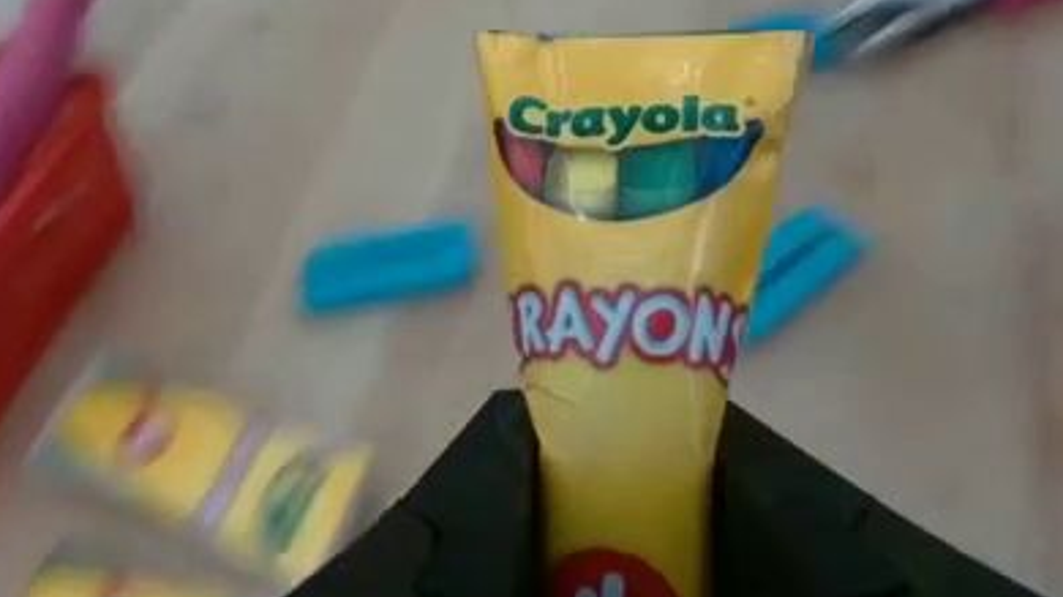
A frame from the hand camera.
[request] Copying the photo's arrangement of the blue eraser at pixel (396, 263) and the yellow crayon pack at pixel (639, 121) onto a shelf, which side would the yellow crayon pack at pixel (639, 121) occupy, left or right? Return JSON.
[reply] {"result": "right"}
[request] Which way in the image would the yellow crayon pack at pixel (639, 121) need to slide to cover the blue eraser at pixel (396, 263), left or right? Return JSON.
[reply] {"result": "left"}
